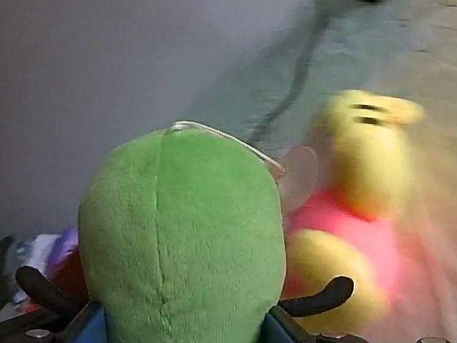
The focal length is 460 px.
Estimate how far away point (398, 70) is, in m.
0.371
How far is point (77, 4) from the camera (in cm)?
69.7
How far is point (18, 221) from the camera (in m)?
1.176
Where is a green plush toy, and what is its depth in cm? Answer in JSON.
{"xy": [180, 231], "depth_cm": 12.7}
